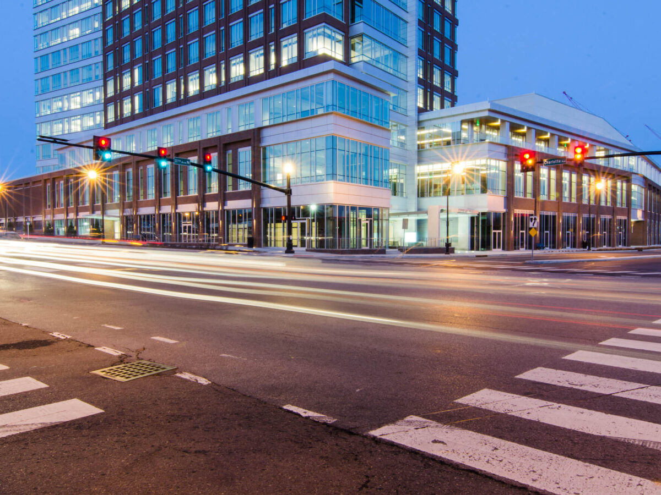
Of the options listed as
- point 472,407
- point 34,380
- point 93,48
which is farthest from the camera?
point 93,48

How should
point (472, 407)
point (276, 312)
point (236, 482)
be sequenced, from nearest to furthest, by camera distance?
point (236, 482) → point (472, 407) → point (276, 312)

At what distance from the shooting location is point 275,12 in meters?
46.8

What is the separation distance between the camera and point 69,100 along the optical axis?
77000 mm

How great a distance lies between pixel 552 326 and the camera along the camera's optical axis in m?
8.46

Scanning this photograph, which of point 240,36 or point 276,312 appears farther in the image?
point 240,36

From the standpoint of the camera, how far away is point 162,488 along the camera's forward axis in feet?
10.2

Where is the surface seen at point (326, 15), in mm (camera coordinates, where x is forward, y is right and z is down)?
(43219, -378, -21295)

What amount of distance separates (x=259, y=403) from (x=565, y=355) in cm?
429

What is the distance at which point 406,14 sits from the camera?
53344mm

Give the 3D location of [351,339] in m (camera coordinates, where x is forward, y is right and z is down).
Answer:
(7.45, 0.33, 1.45)

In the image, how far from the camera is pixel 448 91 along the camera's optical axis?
64.9 meters

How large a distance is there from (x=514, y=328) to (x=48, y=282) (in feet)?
49.0

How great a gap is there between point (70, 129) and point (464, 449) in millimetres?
88075

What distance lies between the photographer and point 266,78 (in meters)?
47.7

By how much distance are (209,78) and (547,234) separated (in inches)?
1766

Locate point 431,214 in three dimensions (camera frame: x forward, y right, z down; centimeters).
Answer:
(4719, 1004, -333)

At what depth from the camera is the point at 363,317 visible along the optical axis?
9336 mm

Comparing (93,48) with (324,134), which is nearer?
(324,134)

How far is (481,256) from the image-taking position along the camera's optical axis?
41.3 metres

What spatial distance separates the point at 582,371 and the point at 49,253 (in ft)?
119

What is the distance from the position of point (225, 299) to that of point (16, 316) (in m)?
4.41

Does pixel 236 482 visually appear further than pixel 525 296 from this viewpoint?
No
